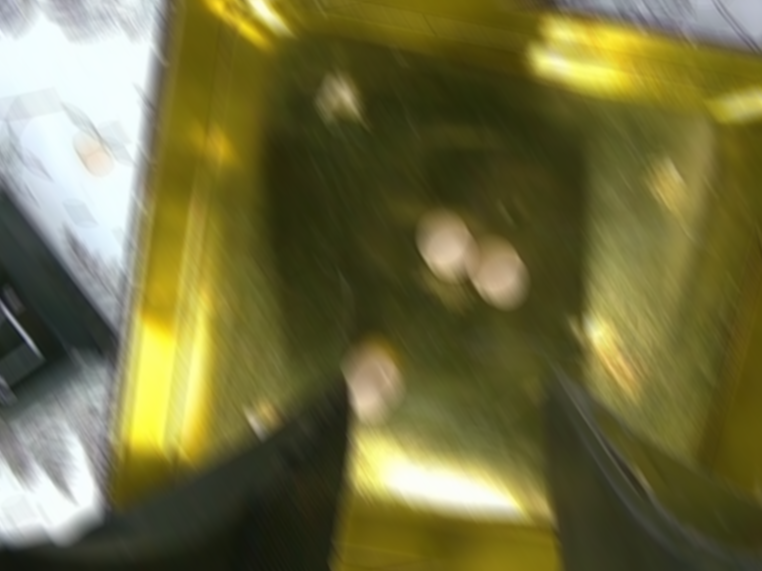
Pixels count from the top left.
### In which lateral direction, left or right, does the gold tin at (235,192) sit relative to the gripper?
Left

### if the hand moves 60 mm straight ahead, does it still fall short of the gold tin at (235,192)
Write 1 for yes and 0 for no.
1

